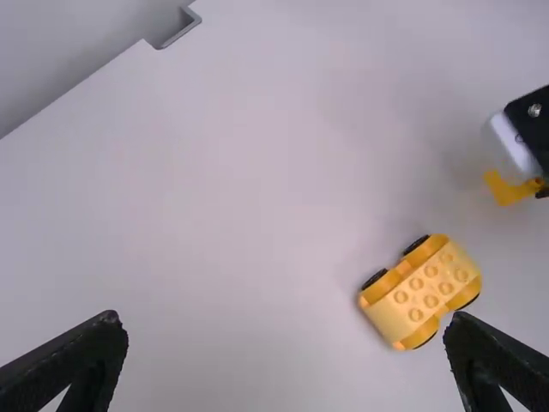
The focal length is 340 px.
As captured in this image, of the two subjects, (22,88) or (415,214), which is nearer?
(415,214)

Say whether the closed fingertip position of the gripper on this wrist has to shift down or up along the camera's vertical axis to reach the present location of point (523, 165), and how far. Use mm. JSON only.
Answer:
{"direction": "up", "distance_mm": 59}

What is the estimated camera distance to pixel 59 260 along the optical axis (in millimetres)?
300

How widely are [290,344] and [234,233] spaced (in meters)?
0.107

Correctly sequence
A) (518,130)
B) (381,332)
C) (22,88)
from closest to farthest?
1. (518,130)
2. (381,332)
3. (22,88)

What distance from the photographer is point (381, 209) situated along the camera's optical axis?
0.313 metres

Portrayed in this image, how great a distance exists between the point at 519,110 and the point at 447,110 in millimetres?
173

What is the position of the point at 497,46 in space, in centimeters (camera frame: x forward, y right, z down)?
(37.2, 24.2, -18.2)

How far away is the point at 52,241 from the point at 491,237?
1.322 ft

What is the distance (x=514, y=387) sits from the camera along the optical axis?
0.068 metres

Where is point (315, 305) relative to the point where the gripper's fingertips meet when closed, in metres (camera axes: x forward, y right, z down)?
(0.191, 0.028, 0.048)

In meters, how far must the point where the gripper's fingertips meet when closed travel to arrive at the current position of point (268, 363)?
0.200

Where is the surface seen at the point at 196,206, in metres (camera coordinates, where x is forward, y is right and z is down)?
(0.316, -0.080, -0.003)

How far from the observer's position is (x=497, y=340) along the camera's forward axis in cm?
7.3

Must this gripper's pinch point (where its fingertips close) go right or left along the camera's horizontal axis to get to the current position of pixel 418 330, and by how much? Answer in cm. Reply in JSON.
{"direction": "right", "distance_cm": 10.0}

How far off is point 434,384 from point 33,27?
482 mm

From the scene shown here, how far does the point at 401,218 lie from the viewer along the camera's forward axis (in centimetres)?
31.0

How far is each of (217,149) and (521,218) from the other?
0.296 m

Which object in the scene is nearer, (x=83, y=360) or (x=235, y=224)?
(x=83, y=360)

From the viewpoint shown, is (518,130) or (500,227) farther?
(500,227)

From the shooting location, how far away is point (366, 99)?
13.84 inches

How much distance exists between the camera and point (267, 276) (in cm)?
29.4

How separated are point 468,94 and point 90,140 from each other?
0.398 m

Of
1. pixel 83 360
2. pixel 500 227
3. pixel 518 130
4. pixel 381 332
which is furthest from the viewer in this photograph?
pixel 500 227

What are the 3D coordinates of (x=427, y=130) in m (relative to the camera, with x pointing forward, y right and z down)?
(0.339, 0.148, -0.080)

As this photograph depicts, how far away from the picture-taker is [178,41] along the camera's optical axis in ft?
1.248

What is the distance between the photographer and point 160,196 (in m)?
0.319
